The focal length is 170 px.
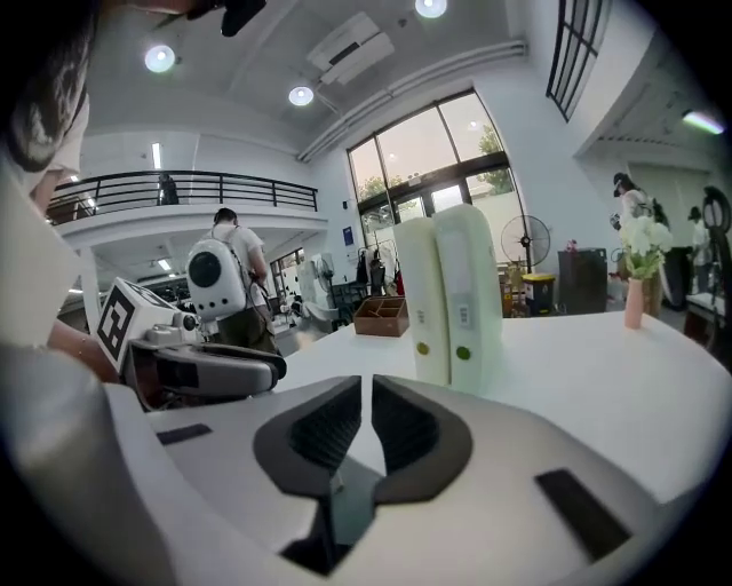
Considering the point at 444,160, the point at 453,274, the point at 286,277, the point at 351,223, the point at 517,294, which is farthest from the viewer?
the point at 286,277

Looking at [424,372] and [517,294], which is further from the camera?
[517,294]

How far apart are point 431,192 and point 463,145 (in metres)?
1.174

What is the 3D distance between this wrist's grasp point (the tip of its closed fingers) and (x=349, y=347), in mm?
488

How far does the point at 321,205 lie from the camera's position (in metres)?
4.554

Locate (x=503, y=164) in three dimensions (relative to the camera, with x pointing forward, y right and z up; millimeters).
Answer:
(2169, 2474, 2204)

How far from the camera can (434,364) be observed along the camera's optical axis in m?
0.290

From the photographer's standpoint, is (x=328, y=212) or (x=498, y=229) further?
(x=328, y=212)

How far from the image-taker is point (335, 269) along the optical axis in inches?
184.18

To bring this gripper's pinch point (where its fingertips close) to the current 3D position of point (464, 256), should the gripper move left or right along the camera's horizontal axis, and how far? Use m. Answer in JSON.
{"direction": "right", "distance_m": 0.151}

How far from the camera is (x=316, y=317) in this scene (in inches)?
57.74

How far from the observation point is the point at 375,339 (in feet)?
1.960

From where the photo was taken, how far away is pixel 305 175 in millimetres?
4375

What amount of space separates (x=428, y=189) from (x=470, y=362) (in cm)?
376.1

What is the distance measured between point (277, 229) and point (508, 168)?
4.922 m

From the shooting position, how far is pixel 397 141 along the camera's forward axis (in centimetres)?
326.5

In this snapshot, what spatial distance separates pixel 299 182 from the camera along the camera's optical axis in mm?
4188

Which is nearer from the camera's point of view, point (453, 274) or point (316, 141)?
point (453, 274)

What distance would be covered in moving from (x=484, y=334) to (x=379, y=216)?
413.0cm

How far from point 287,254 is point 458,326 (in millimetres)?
6928

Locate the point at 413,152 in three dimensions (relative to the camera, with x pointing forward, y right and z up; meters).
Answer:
(3.131, 1.056, 2.955)

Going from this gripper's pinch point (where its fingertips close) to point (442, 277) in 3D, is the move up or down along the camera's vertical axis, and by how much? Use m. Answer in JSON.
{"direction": "up", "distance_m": 0.070}

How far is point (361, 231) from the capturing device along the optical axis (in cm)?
422.2

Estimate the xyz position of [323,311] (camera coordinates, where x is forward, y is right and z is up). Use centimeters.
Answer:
(163.1, -40.9, -23.6)

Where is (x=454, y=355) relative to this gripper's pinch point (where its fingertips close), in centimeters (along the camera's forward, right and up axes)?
(15.9, 16.1, -6.4)

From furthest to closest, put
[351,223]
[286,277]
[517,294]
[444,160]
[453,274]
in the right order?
[286,277] → [351,223] → [444,160] → [517,294] → [453,274]

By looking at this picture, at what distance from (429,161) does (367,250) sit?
2.338 metres
